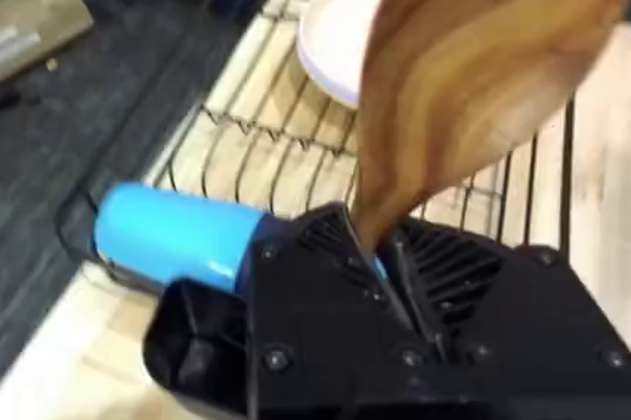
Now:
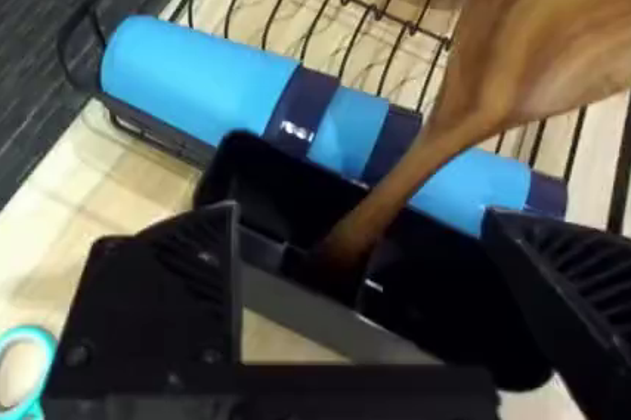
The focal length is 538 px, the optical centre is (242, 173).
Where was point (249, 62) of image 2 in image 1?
[221, 214]
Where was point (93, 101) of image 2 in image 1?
[88, 261]
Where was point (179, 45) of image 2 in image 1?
[160, 206]
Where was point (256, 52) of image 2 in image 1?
[228, 205]
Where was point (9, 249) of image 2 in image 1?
[21, 405]
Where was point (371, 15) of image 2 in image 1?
[330, 154]
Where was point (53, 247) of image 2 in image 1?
[61, 399]
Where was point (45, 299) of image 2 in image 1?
out of view
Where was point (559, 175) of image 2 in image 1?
hidden
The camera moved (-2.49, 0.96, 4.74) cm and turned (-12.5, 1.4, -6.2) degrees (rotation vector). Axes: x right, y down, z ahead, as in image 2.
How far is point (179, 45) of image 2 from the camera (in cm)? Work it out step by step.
Same point in image 1: (160, 206)
Lens distortion: small
With the camera's turn undone = (160, 206) rotated by (12.5, -1.4, 6.2) degrees = (149, 78)
Parallax in y = 78 - 45 = 33 px
Pixels from centre = 78 - 173 = -95 px
Depth = (focal length × move down - pixels from centre × move ahead) / parallax = (538 × 0.96 - (-95) × 4.74) / 33 = (516.48 - (-450.3)) / 33 = 966.78 / 33 = 29.3 cm
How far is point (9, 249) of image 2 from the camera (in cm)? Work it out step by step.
Same point in image 1: (21, 405)
Lens distortion: small
With the camera's turn undone = (21, 405) rotated by (12.5, -1.4, 6.2) degrees = (3, 254)
Parallax in x = 3 - 9 = -6 px, too small to triangulate
Depth ≈ 33.2 cm
